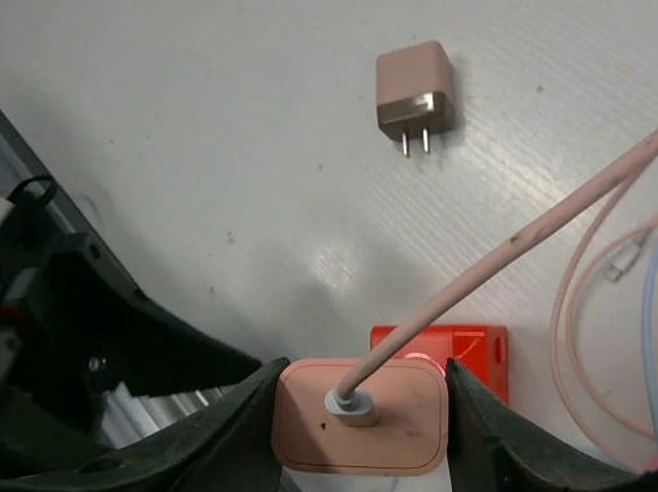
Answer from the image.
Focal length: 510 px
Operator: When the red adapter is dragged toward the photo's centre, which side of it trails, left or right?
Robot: Right.
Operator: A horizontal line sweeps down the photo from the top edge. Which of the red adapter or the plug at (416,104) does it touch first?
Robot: The plug.
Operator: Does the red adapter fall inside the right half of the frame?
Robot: Yes.
